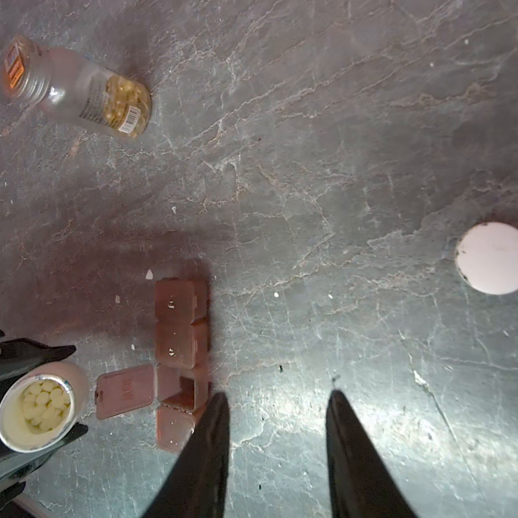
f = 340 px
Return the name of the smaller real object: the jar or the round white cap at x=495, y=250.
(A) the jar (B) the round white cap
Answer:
(B) the round white cap
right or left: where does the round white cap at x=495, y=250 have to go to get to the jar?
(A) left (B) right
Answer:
(A) left
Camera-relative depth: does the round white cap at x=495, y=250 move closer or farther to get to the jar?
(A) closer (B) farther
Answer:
(B) farther
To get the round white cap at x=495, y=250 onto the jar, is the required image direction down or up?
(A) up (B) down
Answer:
(A) up
